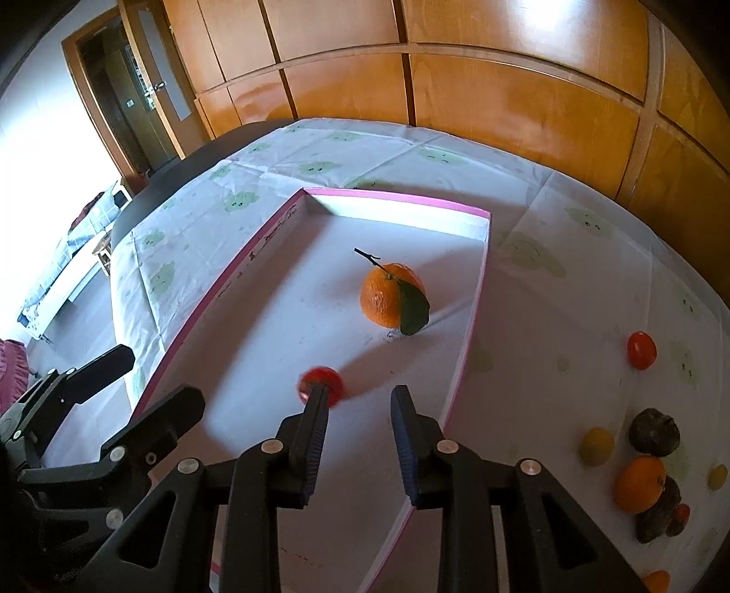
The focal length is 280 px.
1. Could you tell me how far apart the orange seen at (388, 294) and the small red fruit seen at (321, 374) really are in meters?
My estimate is 0.060 meters.
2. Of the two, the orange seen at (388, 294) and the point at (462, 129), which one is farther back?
Probably the point at (462, 129).
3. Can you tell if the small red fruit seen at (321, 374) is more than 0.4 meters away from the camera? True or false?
false
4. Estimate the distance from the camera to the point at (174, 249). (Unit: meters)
I'd say 0.309 meters.
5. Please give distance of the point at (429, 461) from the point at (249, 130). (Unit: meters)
approx 0.828 meters
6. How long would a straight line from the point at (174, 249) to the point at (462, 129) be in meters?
Estimated: 0.471 meters.
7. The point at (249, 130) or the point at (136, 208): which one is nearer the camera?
The point at (136, 208) is the nearer one.
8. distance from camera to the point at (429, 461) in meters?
The depth is 0.070 meters.
